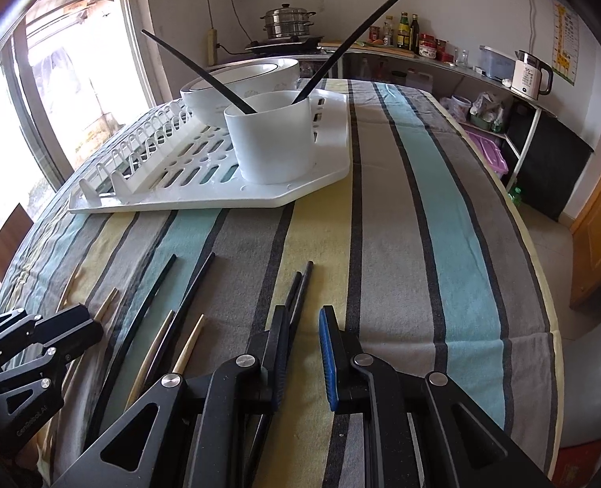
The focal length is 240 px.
Please tell me the depth of pixel x=244, y=55 as seen from the camera. Report lengths in centimeters. A rough figure will do.
Around 108 centimetres.
So how far away from us is pixel x=169, y=140 in this picture? Report lengths in centimeters. A rough figure will do.
That's 27 centimetres.
the camera and pixel x=204, y=116 less than 18 centimetres apart?
no
Please give distance of pixel x=451, y=431 from pixel x=204, y=116. Report lengths in centimeters. A rough figure will do.
It comes to 32 centimetres.
Compared with pixel x=451, y=431, is pixel x=505, y=240 closer to the camera?
no
Looking at this photo, what's the depth of pixel x=279, y=112? Report lengths in centimeters. A rough figure will do.
It's roughly 15 centimetres from the lens.
need distance pixel x=355, y=52 to pixel x=279, y=112
Report lengths in centimeters. A rough figure will do.
Approximately 104 centimetres.
